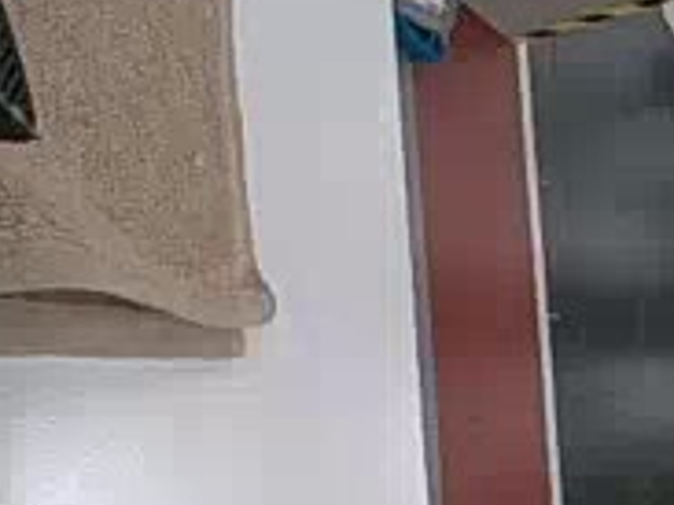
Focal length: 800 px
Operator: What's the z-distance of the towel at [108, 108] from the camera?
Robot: roughly 0.27 m
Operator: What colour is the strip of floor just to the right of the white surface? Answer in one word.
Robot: Red
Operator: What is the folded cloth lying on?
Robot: The folded cloth is lying on a white surface.
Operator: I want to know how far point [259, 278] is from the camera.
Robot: roughly 0.32 m
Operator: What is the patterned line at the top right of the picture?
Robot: Black and yellow striped tape
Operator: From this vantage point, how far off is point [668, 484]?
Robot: roughly 4.33 m
